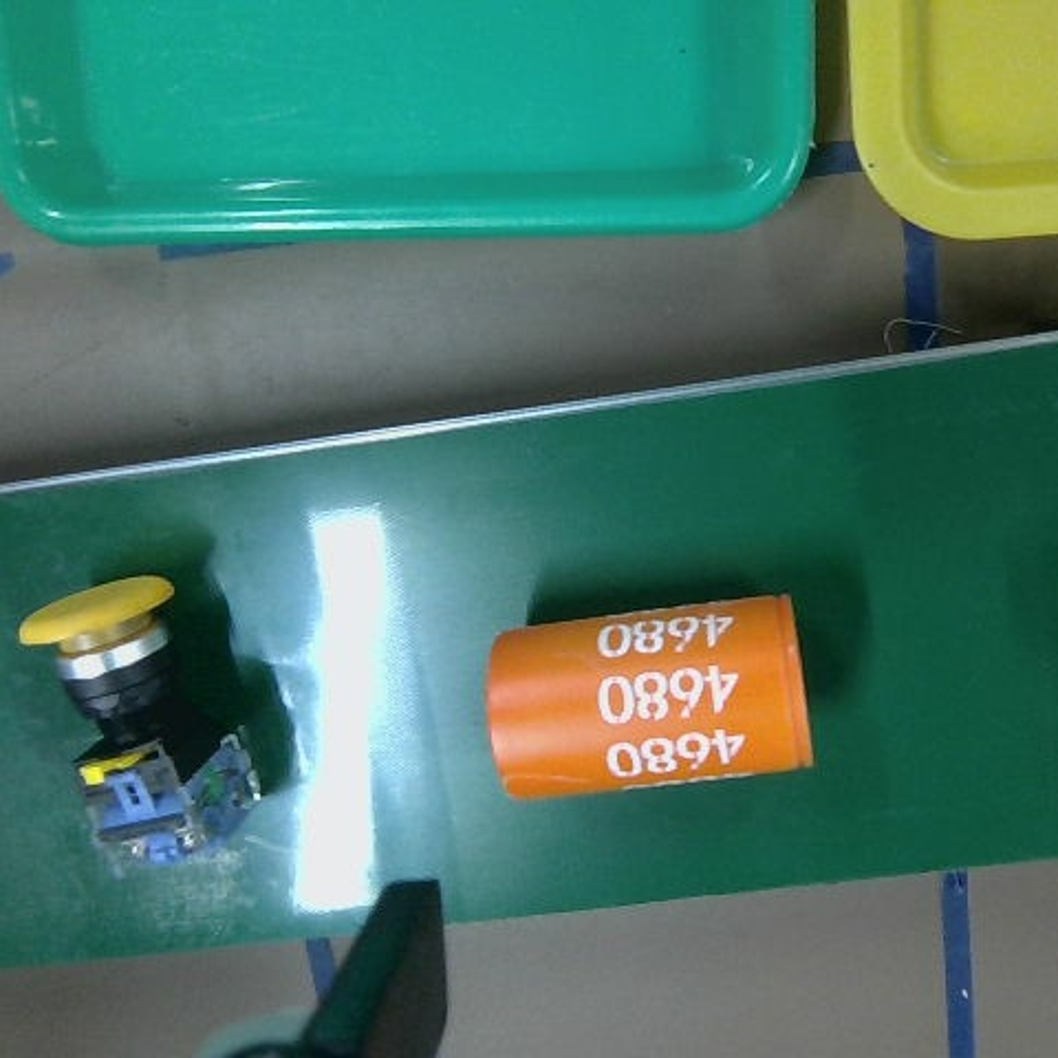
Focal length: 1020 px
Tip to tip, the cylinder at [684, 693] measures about 80 millimetres.
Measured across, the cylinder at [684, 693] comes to 43 millimetres.
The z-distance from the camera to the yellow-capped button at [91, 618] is 266 millimetres.
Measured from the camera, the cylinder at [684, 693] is 252 millimetres away.
